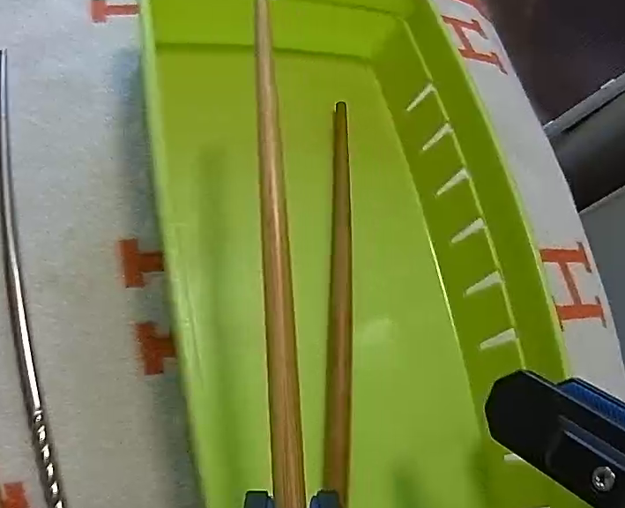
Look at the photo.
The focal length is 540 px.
depth to the bamboo chopstick near (277, 268) ... 12 cm
farther from lens, point (598, 455) or the lime-green tray near (485, 268) ... The lime-green tray near (485, 268)
depth to the orange-bordered tablecloth near (71, 268) ... 16 cm
point (47, 105) distance from lens ... 18 cm
